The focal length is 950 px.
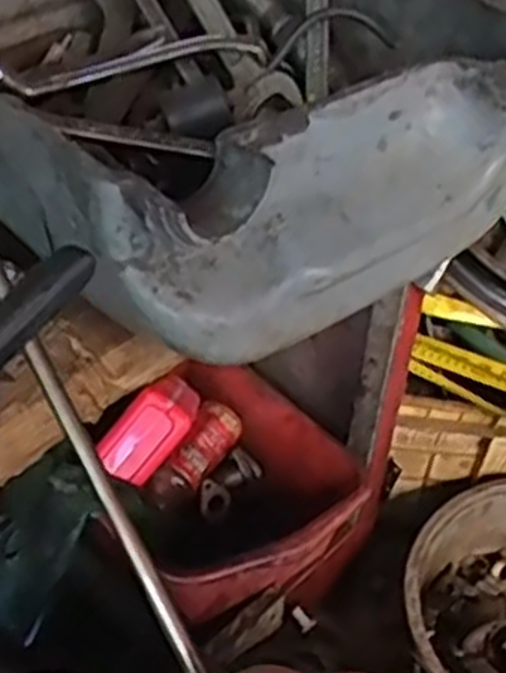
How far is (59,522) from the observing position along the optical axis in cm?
84.7

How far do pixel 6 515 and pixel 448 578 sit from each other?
49.4 cm

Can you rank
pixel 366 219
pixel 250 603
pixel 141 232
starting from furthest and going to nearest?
pixel 250 603 → pixel 366 219 → pixel 141 232

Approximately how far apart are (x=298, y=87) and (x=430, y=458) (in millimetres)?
563

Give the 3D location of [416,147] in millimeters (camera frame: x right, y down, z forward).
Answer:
(87, -100, 528)

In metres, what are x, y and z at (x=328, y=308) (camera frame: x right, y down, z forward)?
(0.041, -0.015, 0.529)

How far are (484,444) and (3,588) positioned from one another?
0.521m

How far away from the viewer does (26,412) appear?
1.625 feet

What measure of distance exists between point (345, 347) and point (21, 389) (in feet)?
1.552

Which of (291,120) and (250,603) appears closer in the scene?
(291,120)

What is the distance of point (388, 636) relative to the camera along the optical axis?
1.088 meters

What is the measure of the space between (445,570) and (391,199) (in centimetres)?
66.7

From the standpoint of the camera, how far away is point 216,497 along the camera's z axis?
3.206ft

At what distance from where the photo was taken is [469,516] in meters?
1.019

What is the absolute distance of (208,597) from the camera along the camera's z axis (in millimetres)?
844

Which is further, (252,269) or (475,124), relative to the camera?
(475,124)

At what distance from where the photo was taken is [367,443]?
0.916m

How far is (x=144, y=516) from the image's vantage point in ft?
2.843

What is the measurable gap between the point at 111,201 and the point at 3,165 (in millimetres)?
104

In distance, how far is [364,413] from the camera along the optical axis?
907 millimetres

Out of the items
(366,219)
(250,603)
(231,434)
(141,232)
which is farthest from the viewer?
(231,434)

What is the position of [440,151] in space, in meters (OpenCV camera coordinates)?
(0.100, -0.098, 0.530)

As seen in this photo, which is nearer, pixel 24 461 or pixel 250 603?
pixel 24 461
